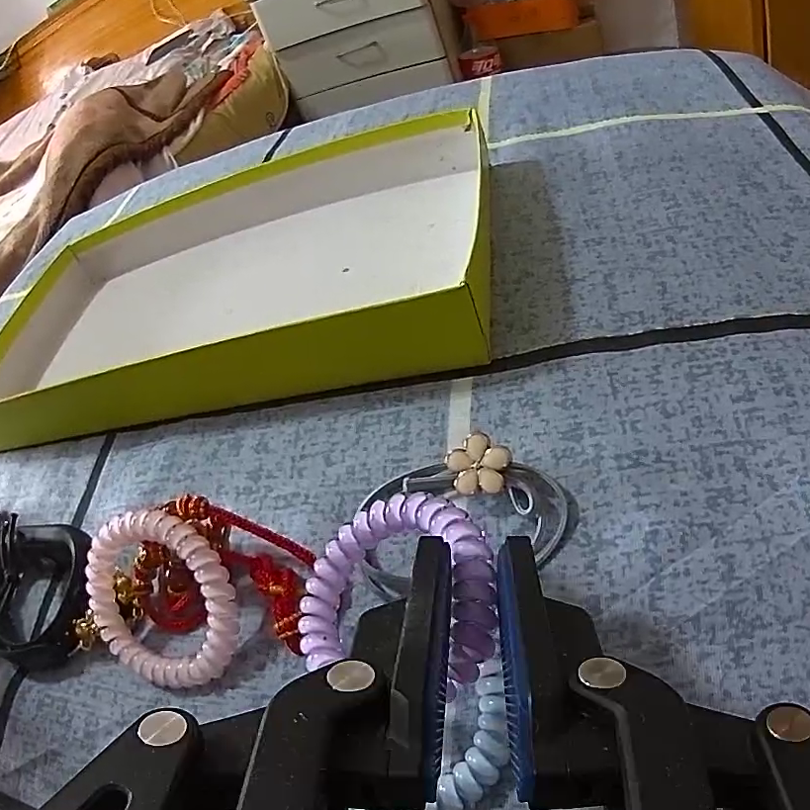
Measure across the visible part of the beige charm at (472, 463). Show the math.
True size ≈ 1.6 cm
Edges: (446, 456), (503, 473)
Size in pixels = sqrt((503 - 446)^2 + (473 - 456)^2) = 59 px
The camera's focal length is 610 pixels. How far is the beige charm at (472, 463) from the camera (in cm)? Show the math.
Distance from the camera = focal length * true size / size in pixels = 610 * 1.6 / 59 = 16.5 cm
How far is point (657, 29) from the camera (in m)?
1.478
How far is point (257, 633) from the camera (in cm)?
15.3
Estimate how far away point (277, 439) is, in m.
0.200
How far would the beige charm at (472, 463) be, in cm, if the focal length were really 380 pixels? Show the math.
Distance from the camera = focal length * true size / size in pixels = 380 * 1.6 / 59 = 10.3 cm
